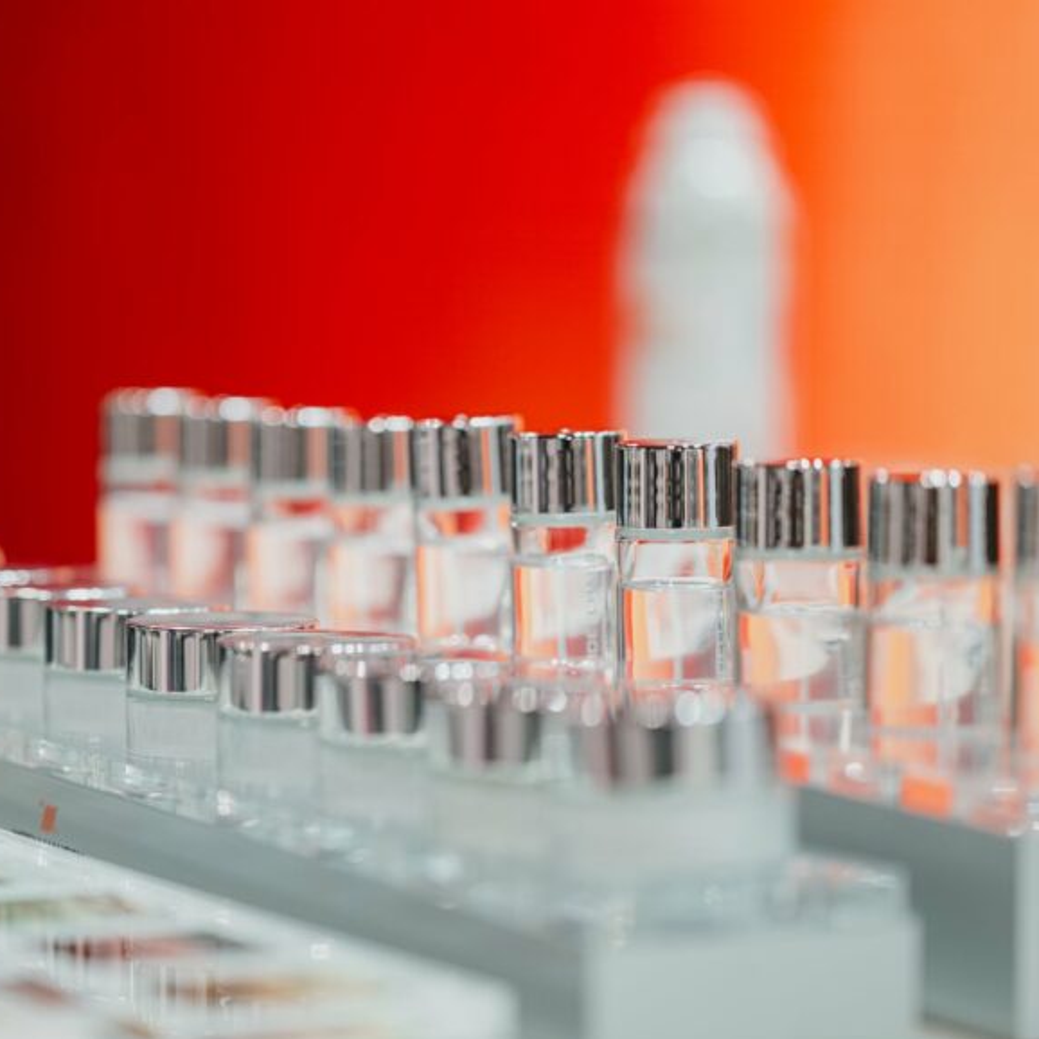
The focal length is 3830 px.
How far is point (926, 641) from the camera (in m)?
0.940
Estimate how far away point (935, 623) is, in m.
0.940
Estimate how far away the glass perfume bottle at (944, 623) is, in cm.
95.6
